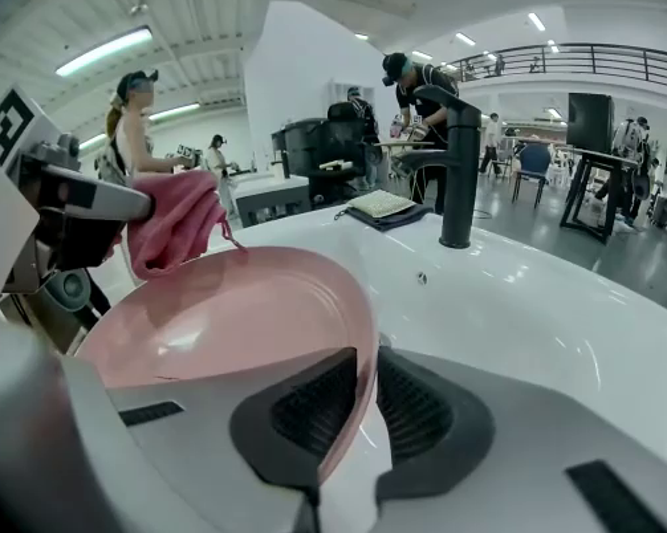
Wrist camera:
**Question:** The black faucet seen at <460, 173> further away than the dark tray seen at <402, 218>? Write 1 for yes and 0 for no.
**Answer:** 0

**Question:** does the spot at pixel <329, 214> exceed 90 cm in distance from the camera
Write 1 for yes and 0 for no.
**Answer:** 0

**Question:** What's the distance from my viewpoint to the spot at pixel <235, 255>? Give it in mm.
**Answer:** 215

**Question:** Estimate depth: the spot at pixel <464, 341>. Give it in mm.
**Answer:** 145

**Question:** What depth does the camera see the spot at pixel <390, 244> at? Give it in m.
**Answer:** 0.298

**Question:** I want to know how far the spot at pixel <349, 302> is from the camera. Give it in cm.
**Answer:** 15.5

